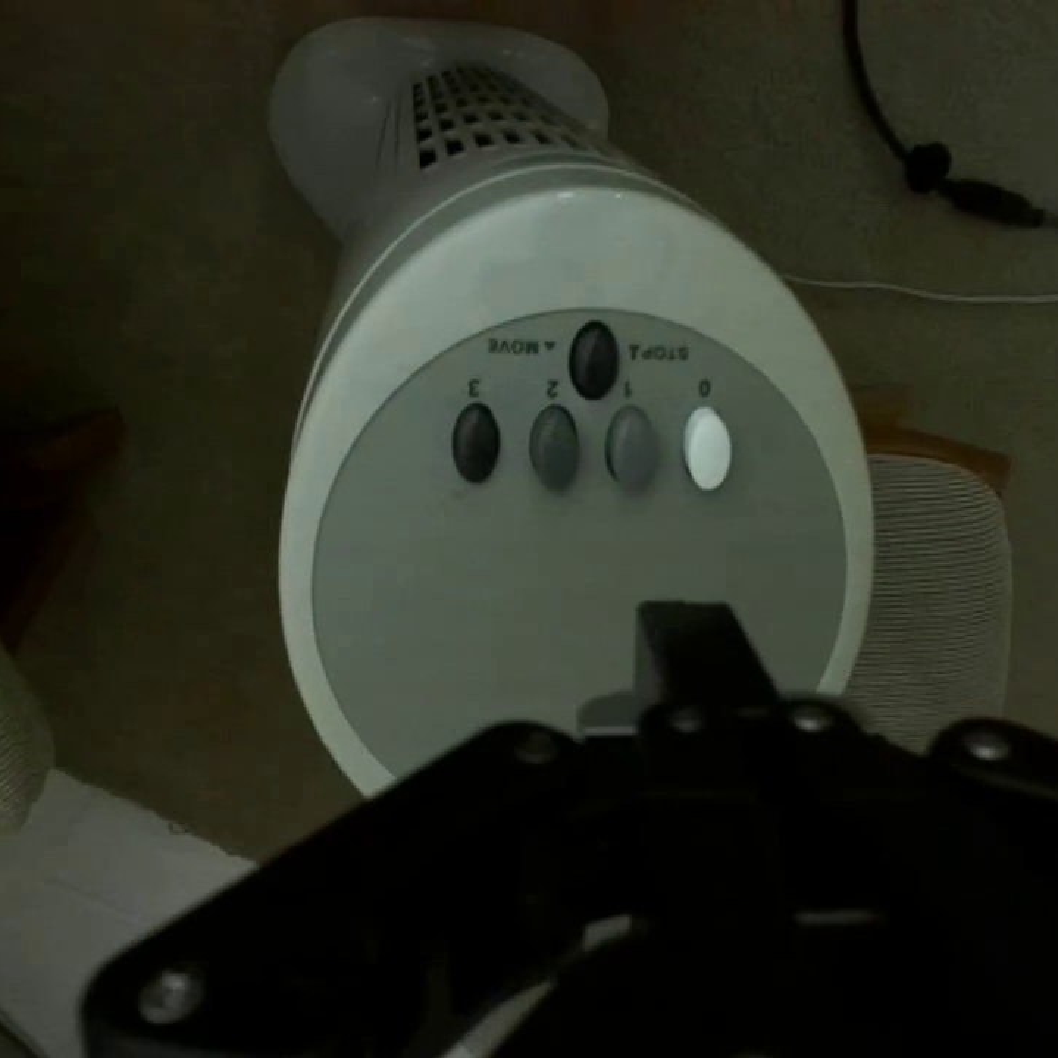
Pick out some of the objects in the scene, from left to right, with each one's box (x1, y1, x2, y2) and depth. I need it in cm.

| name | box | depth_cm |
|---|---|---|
| white tower fan | [270, 19, 873, 794] | 24.7 |
| beige upholstered armchair | [845, 386, 1012, 751] | 68.7 |

